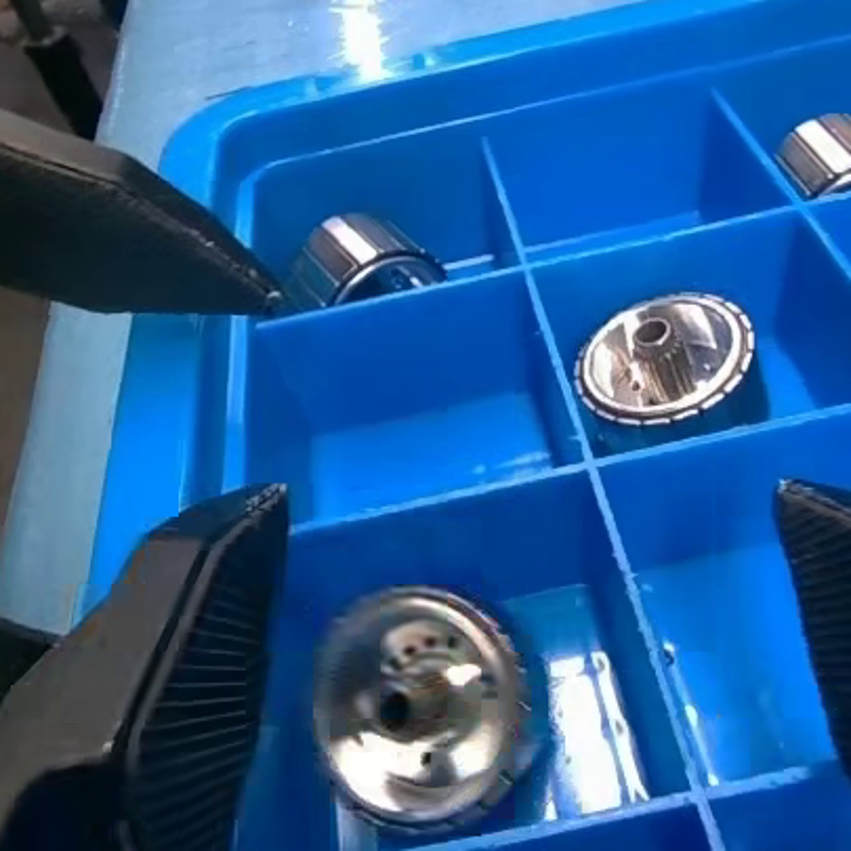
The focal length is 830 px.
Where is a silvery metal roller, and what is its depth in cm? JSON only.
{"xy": [356, 257], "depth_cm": 17.5}
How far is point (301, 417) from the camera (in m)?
0.177
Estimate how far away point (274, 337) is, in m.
0.161
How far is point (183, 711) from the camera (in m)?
0.068
